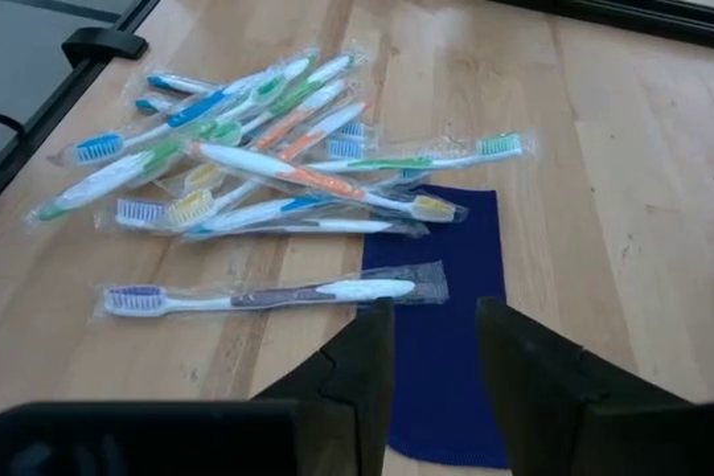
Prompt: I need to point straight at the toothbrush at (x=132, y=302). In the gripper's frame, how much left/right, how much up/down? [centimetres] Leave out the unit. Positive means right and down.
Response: (-15.2, 5.7)

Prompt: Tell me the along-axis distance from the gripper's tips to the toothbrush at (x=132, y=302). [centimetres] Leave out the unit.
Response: 10.9

